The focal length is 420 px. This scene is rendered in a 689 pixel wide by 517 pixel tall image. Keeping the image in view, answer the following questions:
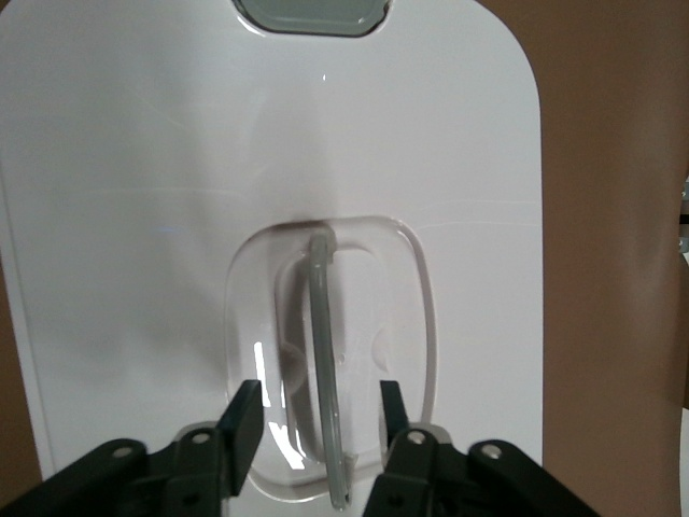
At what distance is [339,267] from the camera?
20.4cm

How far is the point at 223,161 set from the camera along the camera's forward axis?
0.181 metres

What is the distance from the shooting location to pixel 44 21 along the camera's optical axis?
153 mm

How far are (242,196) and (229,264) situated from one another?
0.031m

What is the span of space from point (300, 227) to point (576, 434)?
0.421m

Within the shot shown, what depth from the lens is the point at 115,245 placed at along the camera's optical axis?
172 mm

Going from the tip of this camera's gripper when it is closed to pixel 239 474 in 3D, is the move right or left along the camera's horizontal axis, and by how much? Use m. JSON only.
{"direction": "left", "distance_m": 0.023}

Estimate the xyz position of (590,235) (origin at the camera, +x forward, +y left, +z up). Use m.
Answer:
(0.421, -0.247, 0.028)

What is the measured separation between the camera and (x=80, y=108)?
161mm

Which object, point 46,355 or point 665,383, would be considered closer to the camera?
point 46,355

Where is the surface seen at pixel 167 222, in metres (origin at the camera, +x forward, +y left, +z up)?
(0.178, 0.077, 0.017)

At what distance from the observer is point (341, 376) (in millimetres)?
212

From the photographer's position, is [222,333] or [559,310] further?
[559,310]

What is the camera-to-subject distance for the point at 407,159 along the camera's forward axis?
0.205m

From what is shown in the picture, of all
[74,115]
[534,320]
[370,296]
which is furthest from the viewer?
[534,320]

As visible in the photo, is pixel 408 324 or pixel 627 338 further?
pixel 627 338

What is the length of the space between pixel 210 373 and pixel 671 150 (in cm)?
51.2

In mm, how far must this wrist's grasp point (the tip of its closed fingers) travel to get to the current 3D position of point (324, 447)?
42

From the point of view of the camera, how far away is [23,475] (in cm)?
17.5

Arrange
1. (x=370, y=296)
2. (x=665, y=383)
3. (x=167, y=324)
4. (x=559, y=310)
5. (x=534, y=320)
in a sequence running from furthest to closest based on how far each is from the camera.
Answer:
(x=665, y=383), (x=559, y=310), (x=534, y=320), (x=370, y=296), (x=167, y=324)

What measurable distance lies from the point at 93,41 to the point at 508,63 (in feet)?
0.613

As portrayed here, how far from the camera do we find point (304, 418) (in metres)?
0.208

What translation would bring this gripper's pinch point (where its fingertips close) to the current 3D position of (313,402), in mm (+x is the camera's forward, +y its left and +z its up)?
(43, 6, -7)

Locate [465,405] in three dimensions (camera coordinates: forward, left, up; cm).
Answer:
(23.0, -6.5, -7.9)

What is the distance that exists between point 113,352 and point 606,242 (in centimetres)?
45.0

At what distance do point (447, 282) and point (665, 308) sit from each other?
0.399m

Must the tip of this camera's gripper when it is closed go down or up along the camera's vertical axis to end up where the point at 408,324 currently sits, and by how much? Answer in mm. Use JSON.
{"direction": "up", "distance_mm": 30}
